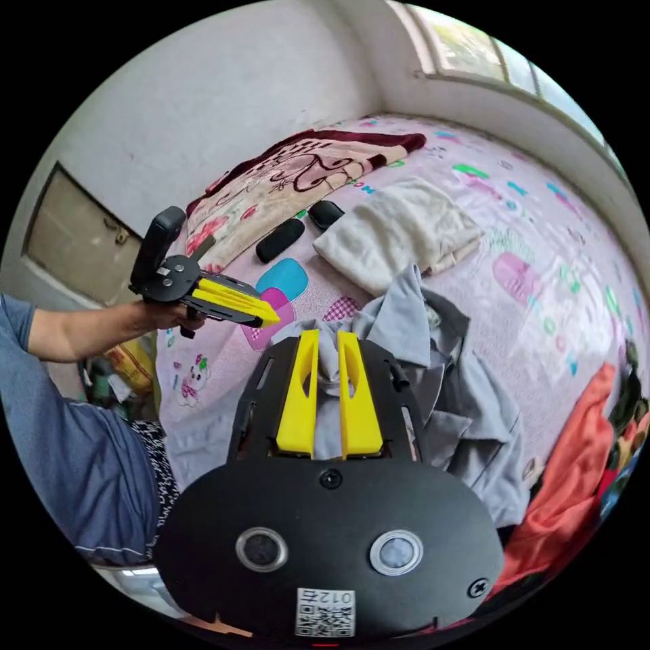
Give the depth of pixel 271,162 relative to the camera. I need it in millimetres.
863 millimetres.
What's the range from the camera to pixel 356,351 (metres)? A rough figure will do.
0.10 metres.
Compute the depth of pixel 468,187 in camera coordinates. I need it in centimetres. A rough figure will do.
41 centimetres.
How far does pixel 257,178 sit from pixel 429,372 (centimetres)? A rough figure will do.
115 centimetres.
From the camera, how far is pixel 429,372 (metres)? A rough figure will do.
0.23 metres.
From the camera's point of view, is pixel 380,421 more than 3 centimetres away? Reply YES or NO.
YES.
